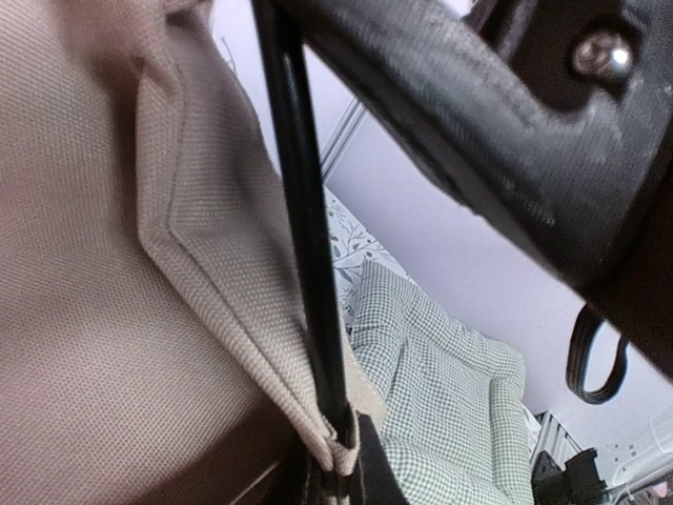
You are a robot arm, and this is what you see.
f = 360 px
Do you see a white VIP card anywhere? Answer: no
Looking at this photo, what's the depth of the thin black pole @ column 305, row 242 in cm? Leave out the unit. Write "n/a" for anything that's not in the picture. Answer: 6.4
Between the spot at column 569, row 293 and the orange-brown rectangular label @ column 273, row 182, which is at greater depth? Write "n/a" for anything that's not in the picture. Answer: n/a
